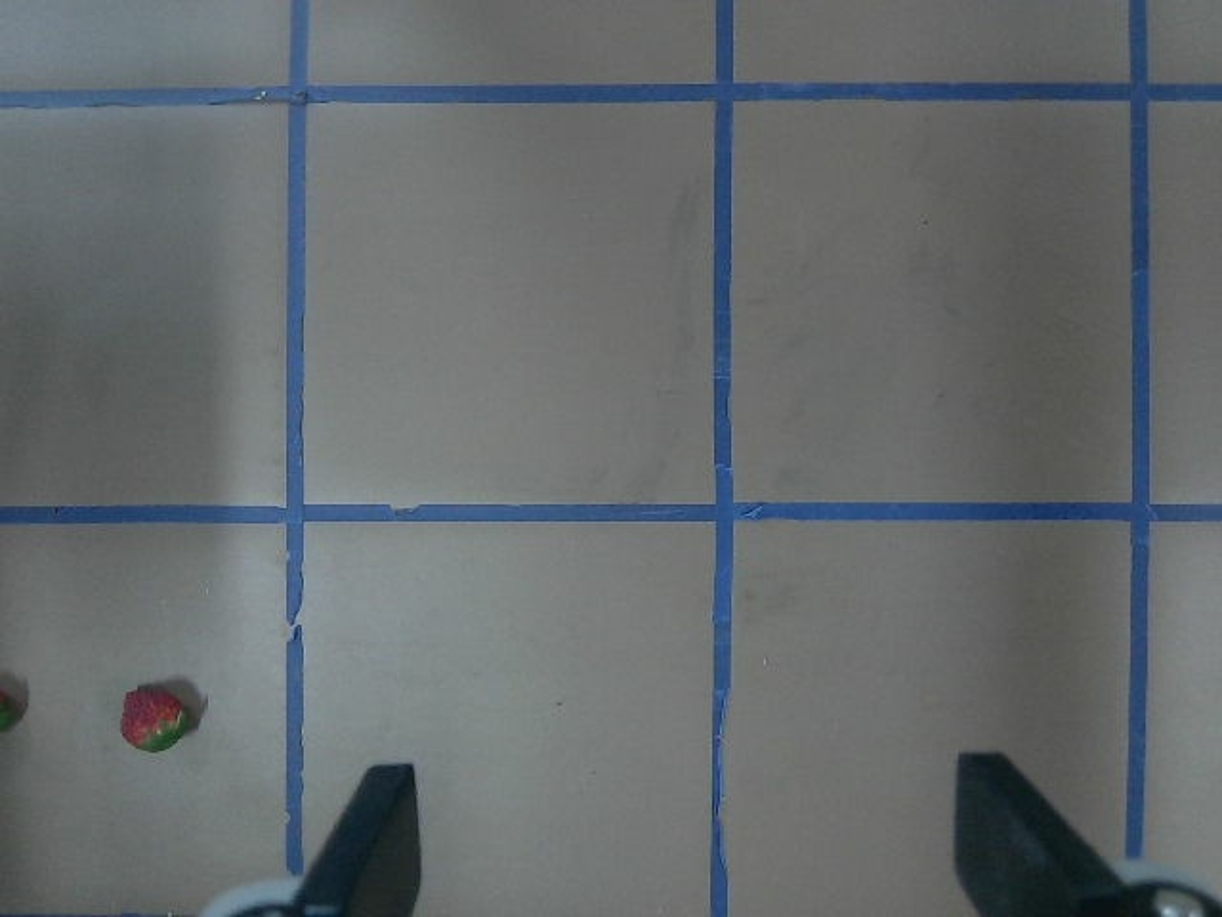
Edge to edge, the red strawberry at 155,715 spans 4cm.
